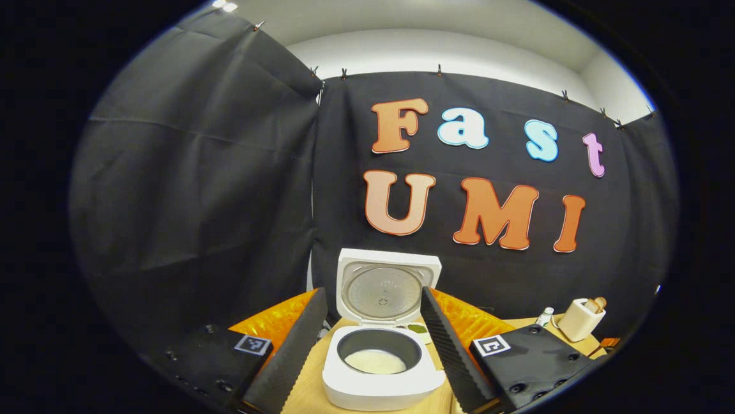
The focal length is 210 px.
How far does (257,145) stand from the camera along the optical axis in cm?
61.5

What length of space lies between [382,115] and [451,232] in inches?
25.51

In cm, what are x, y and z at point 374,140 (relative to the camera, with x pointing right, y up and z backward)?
(3.0, 33.7, -86.7)

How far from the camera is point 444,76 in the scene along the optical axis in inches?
29.17

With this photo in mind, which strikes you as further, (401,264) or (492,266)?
(492,266)

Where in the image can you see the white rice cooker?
(382, 382)

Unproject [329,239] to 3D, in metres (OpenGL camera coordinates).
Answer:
(-0.190, -0.185, -0.989)

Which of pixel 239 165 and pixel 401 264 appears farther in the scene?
pixel 239 165

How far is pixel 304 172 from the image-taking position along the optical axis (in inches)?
35.77

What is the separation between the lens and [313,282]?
101.8 cm

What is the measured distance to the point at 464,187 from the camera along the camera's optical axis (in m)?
0.746

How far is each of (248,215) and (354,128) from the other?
0.640 meters

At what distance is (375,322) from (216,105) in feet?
2.787

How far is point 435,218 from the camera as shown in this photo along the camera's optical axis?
795mm

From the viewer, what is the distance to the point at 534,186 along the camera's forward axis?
2.090ft

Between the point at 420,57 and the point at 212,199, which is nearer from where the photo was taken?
the point at 212,199

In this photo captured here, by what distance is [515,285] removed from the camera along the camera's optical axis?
0.656 metres

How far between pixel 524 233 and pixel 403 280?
60.5 centimetres
